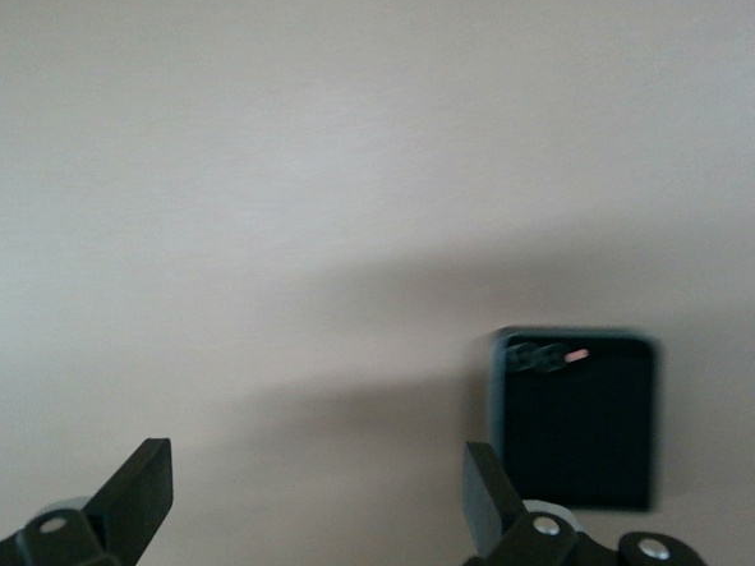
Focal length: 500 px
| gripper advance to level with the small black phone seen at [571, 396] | 46 millimeters |
